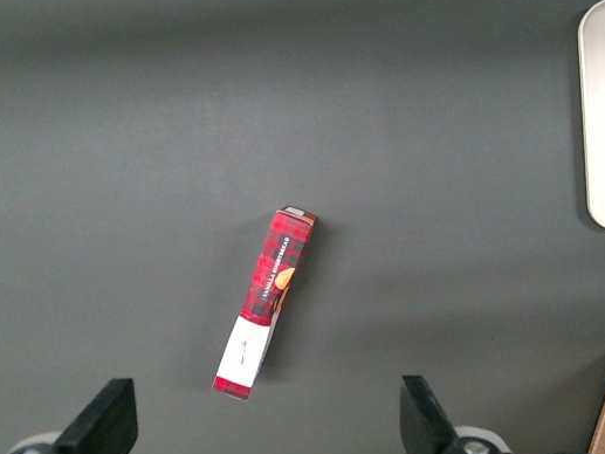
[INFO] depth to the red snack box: 48.7 centimetres.
